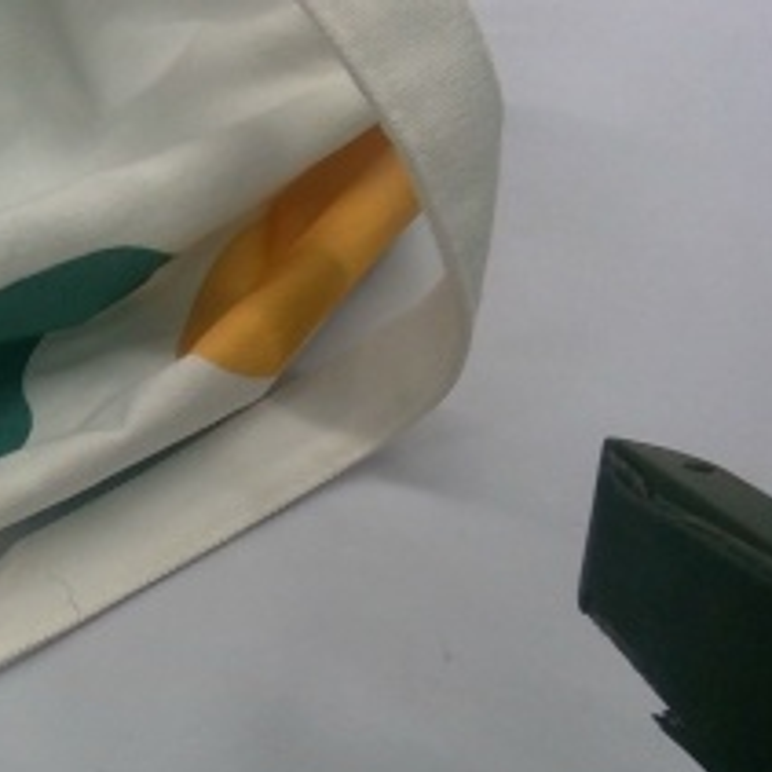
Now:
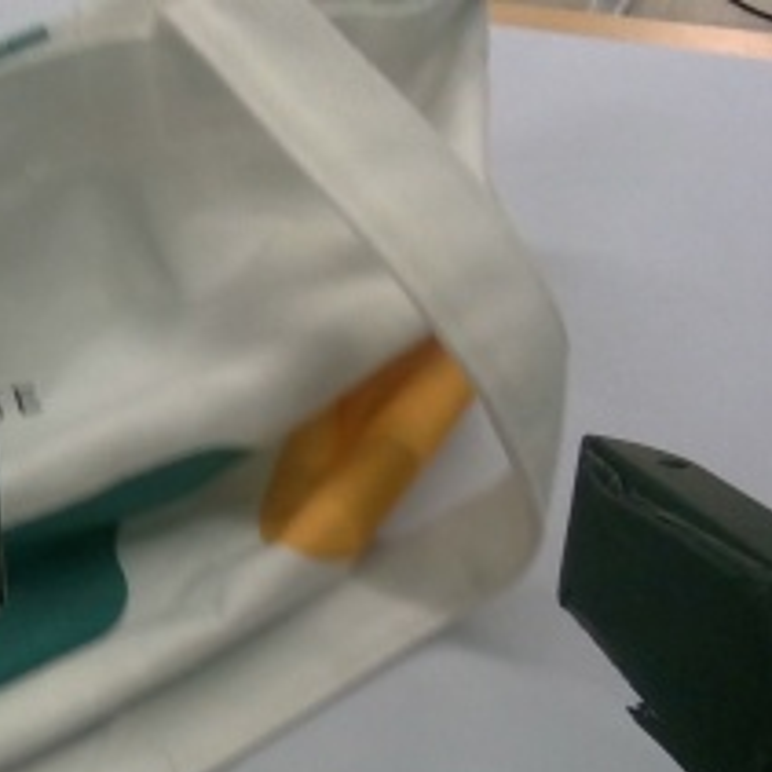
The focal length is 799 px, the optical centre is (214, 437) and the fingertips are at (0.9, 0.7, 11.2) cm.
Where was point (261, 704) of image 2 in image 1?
[169, 530]
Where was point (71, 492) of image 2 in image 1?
out of view
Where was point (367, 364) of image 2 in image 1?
[297, 159]
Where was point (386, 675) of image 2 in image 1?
[304, 504]
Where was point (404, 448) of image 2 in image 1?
[335, 261]
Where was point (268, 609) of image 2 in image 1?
[178, 425]
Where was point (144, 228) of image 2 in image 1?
[56, 25]
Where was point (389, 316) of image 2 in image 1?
[322, 109]
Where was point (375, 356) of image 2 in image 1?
[305, 151]
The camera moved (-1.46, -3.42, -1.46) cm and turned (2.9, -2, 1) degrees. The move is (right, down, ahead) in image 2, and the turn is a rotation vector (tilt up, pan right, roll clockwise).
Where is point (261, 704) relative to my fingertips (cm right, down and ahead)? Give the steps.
Same point in image 1: (169, 530)
Lens distortion: small
Corrected for the turn = (169, 530) rotated by (-2.9, 2, -1) degrees = (199, 572)
Shift in y = 572 - 704 = -132 px
Pixels from centre = 572 - 437 = 135 px
Depth = (focal length · move down - pixels from centre · move ahead) / shift = (799 · (-3.42) - 135 · (-1.46)) / (-132) = (-2732.58 - (-197.1)) / (-132) = -2535.48 / (-132) = 19.2 cm
Right of the camera = (x - centre x) · depth / focal length = (261 - 214) · 19.2 / 799 = 1.1 cm
Down from the camera = (y - centre y) · depth / focal length = (704 - 437) · 19.2 / 799 = 6.4 cm
Offset = (right, down, depth) - fingertips = (1.1, 6.4, 19.2) - (0.9, 0.7, 11.2) = (0.2, 5.7, 8.0) cm
If I closed now, would that point be between the fingertips? no
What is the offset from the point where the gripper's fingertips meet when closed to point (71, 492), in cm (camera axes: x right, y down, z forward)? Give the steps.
Same point in image 1: out of view, so can't triangulate
Depth ≈ 18.9 cm
Right of the camera = (x - centre x) · depth / focal length = (71 - 214) · 18.9 / 799 = -3.4 cm
Down from the camera = (y - centre y) · depth / focal length = (492 - 437) · 18.9 / 799 = 1.3 cm
Offset = (right, down, depth) - fingertips = (-3.4, 1.3, 18.9) - (0.9, 0.7, 11.2) = (-4.3, 0.6, 7.7) cm
If I closed now, would that point be between the fingertips? no
